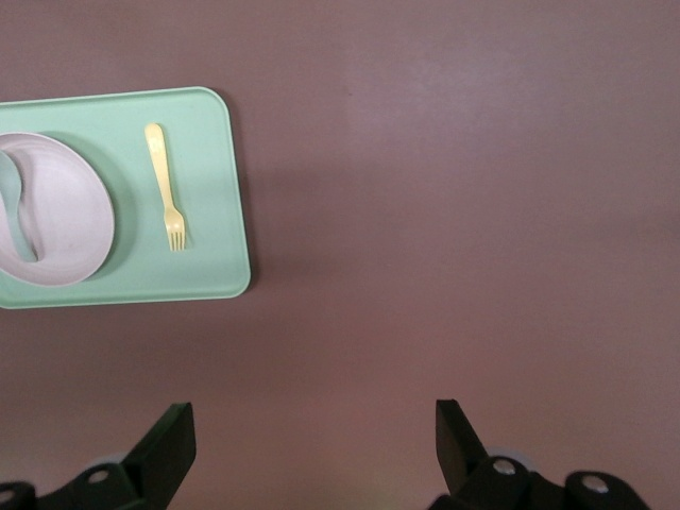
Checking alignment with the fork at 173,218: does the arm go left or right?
left

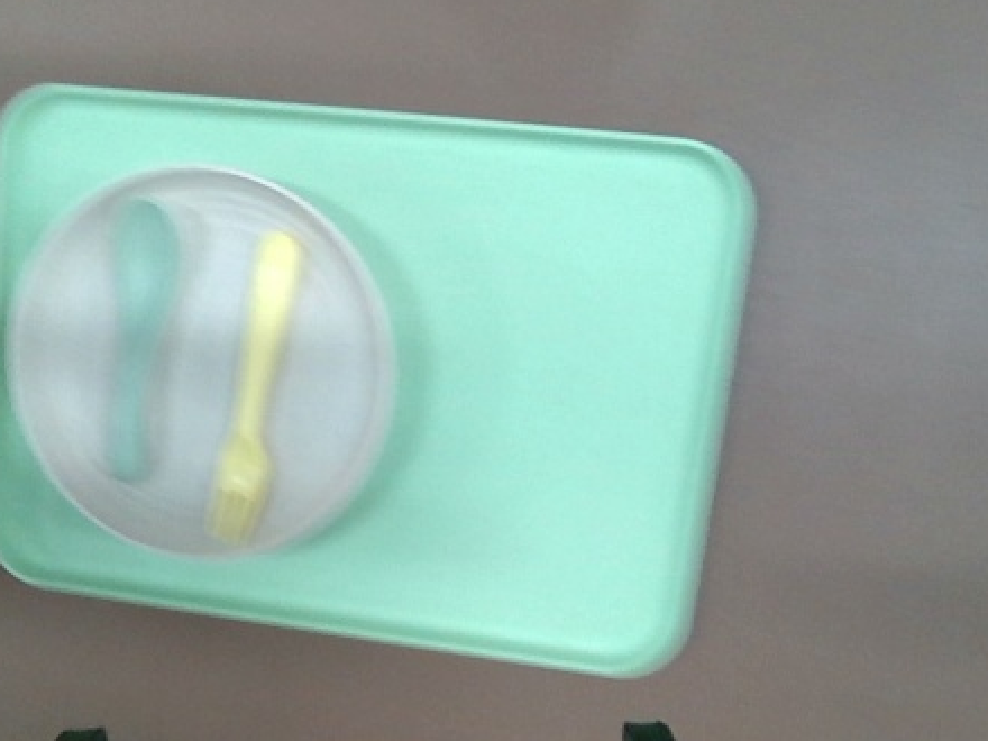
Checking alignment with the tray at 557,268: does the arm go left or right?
right

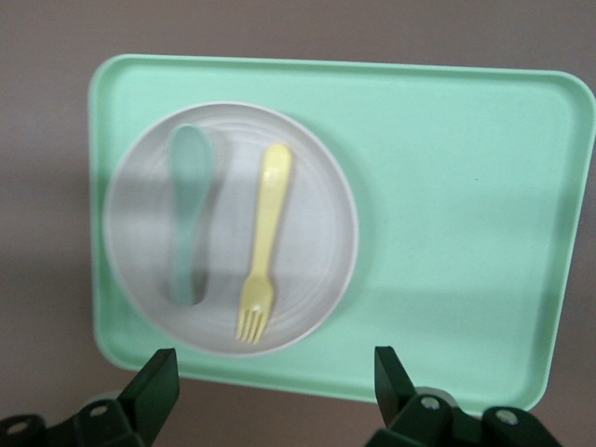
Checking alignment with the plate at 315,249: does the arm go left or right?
right

